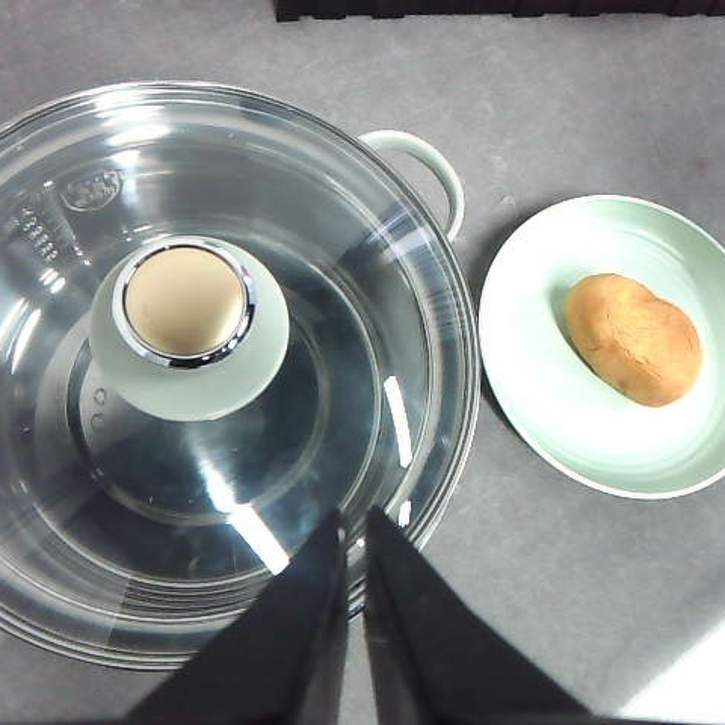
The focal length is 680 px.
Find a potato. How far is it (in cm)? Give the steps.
Pixel: (633, 336)
Edge pixels: (568, 295), (695, 380)
Span in the image = √((695 - 568)² + (380 - 295)²) = 153 px
Actual span ≈ 9.3 cm
Depth = focal length · actual span / span in the image = 680 · 9.3 / 153 = 41.3 cm
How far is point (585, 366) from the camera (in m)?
0.46
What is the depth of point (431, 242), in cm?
31.8
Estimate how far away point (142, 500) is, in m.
0.36
